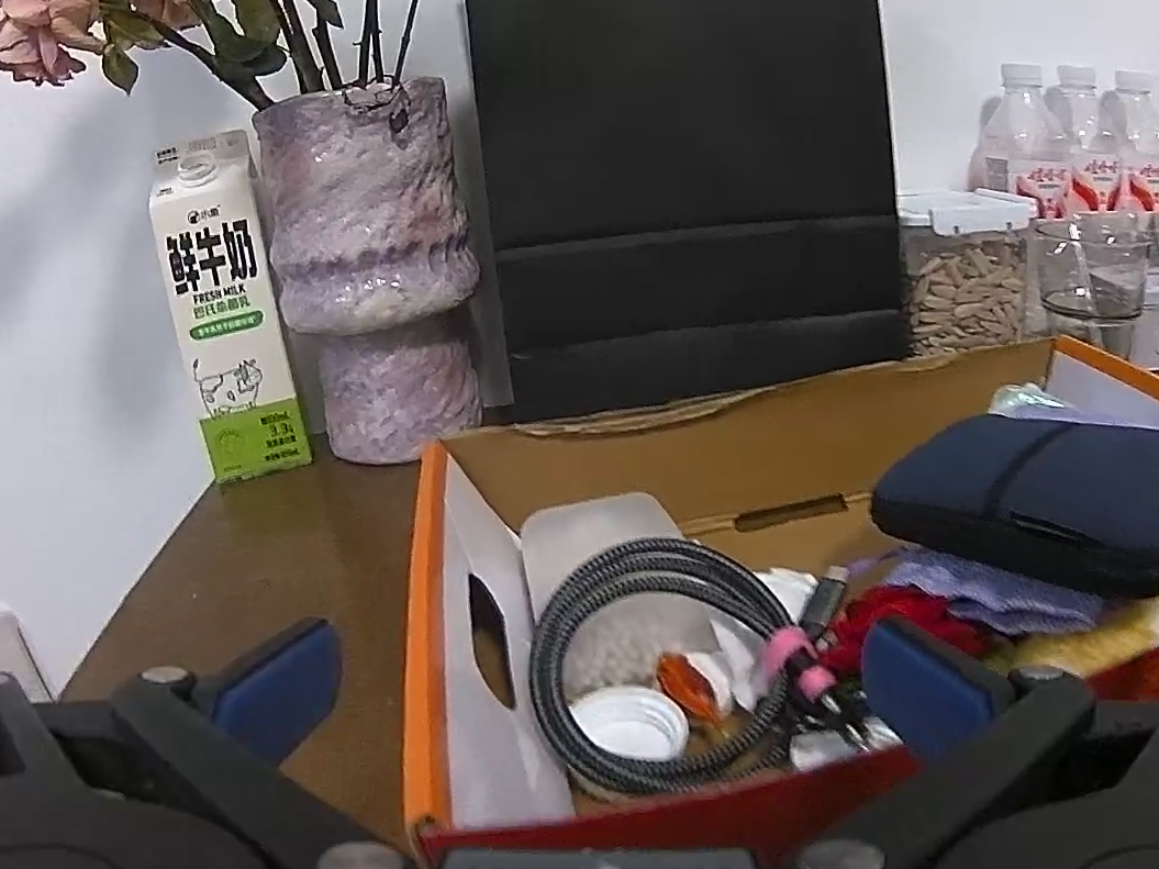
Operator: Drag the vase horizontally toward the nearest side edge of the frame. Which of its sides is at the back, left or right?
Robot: right
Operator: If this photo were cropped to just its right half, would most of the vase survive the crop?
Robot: no
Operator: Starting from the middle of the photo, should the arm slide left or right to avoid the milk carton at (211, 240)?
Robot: right
